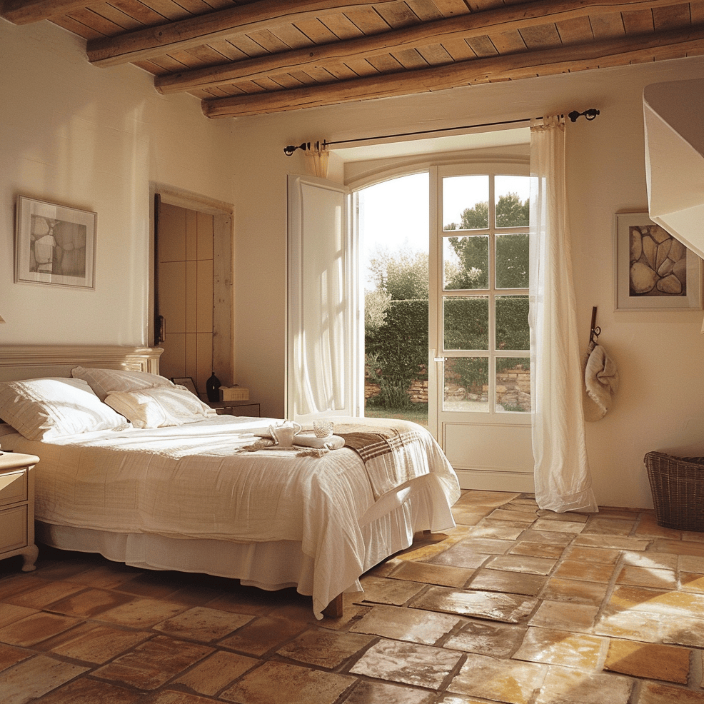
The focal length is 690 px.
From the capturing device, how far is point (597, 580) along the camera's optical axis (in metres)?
3.19

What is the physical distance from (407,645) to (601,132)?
376 centimetres

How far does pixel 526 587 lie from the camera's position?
308 centimetres

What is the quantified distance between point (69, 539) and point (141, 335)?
1.82 meters

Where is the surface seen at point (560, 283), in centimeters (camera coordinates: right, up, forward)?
(143, 47, 475)

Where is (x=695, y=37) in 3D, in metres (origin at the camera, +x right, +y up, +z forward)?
(2.07, 1.90, 4.19)

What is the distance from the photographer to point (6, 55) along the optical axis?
3.87 metres

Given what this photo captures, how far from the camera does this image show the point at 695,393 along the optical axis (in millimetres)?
4559

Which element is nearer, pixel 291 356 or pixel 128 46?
pixel 128 46

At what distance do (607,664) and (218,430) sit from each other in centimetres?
225

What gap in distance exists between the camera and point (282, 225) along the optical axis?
18.7 ft

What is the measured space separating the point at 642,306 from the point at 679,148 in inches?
164

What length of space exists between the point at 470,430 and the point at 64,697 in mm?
3767

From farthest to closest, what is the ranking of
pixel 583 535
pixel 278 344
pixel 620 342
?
pixel 278 344 > pixel 620 342 > pixel 583 535

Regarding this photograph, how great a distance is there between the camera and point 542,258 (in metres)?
4.82

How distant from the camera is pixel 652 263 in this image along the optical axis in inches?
183

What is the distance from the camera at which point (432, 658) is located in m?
2.34

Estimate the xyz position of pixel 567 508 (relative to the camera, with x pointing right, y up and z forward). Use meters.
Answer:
(1.45, -1.05, 4.64)

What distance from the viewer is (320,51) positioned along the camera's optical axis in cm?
456

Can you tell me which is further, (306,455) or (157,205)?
(157,205)

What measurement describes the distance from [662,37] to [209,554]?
3.98 meters

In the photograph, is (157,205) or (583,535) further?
(157,205)

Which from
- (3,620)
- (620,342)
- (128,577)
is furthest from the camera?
(620,342)
